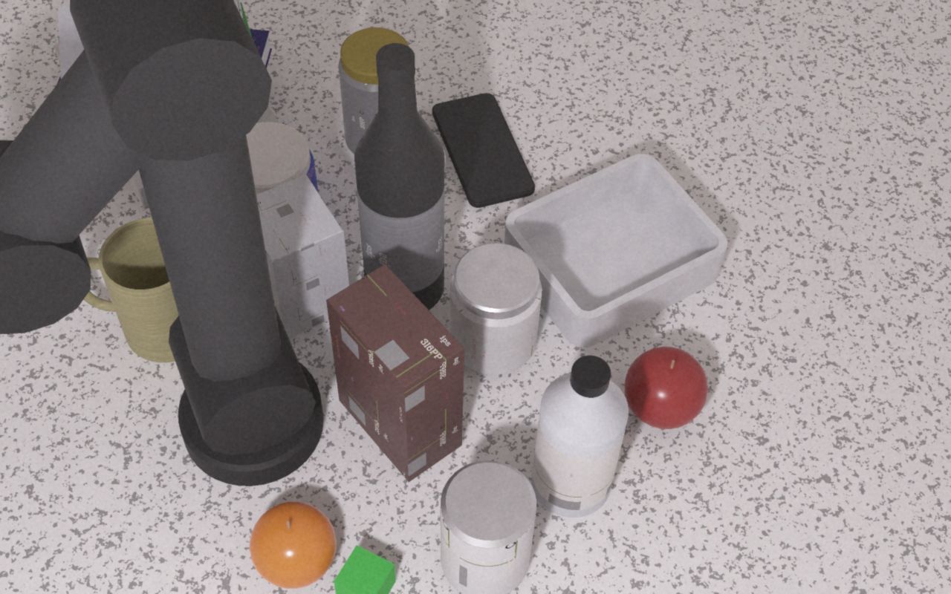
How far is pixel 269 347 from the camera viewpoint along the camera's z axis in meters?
0.999

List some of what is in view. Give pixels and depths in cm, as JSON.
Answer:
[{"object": "jar", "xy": [495, 307], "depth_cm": 108.8}, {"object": "bottle", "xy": [402, 183], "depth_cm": 105.1}]

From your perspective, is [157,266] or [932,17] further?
[932,17]

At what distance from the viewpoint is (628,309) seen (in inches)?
46.36

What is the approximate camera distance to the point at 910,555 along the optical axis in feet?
3.534

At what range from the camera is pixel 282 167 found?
1.184 m

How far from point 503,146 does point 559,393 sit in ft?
1.332

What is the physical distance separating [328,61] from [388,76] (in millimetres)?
439

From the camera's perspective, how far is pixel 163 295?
1091 mm

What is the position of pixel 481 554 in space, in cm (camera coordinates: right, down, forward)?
(0.4, 19.6, 96.9)

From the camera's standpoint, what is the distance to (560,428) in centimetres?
98.9

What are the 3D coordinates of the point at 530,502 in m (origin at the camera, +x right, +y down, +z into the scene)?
(0.042, 0.157, 0.977)

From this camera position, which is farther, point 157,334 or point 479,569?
point 157,334

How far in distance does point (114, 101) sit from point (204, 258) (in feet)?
0.602

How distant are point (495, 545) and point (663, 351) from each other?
0.257 metres

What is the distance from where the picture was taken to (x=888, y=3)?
147.4 cm

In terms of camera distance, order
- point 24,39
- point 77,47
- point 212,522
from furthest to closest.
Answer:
point 24,39 > point 77,47 > point 212,522

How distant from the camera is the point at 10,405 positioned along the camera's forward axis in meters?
1.142
